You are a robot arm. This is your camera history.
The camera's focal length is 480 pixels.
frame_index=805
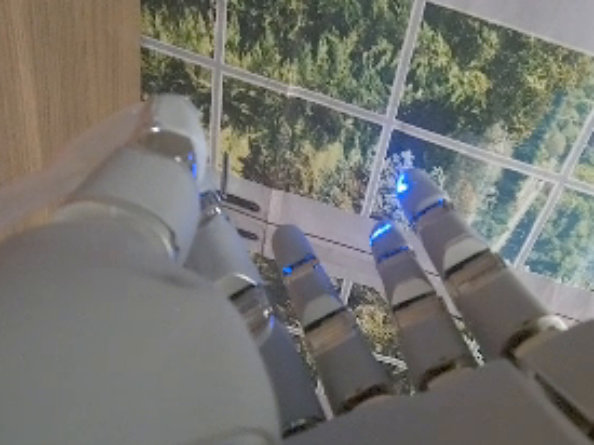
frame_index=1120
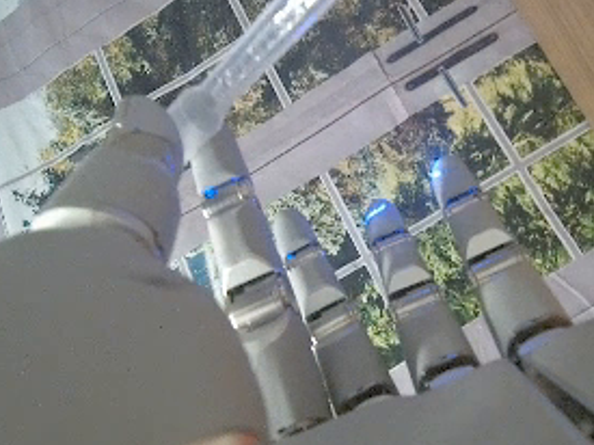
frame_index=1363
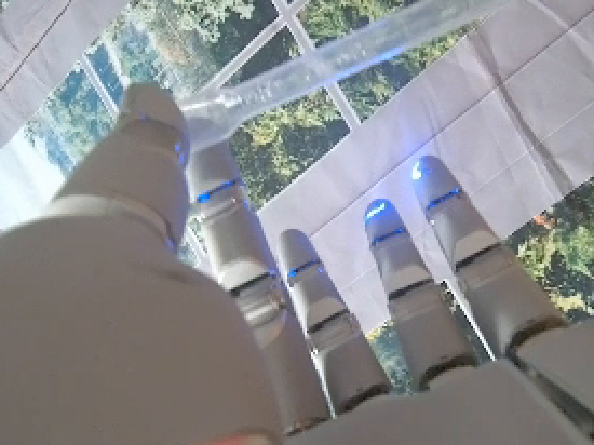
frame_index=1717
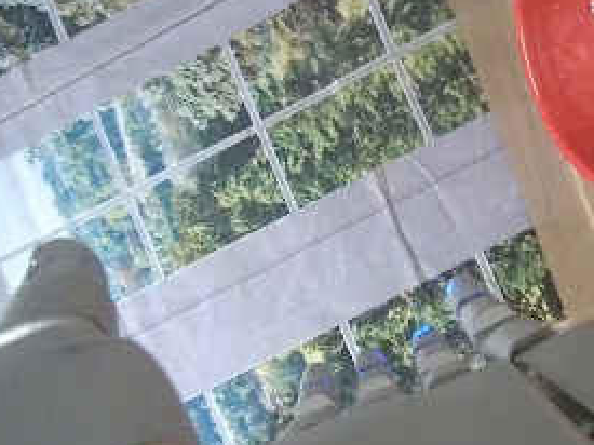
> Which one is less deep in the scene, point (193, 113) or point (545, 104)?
Point (545, 104)
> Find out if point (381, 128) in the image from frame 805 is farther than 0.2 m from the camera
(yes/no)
Yes
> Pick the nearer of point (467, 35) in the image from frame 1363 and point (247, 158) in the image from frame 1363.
Point (467, 35) in the image from frame 1363
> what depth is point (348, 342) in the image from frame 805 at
0.126 m
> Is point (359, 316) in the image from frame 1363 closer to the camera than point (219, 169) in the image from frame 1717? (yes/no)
Yes
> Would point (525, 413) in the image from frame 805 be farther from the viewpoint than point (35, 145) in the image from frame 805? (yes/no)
No
